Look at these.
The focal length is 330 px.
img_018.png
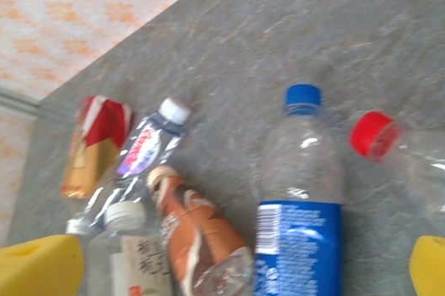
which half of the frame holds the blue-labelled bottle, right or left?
right
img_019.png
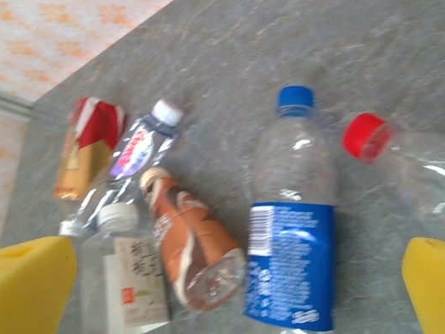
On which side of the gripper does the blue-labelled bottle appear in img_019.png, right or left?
right
